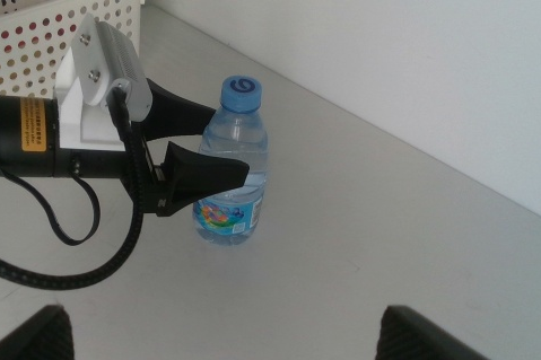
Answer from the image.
Say the depth of the bottle label. Answer in centimeters. 46.4 centimeters.
For the cap, what's the left/right correction for the gripper (centimeters)? Right: 2.5 centimeters.
Still short of the cap after the jaws advance 10 centimeters straight ahead? Yes or no? Yes.
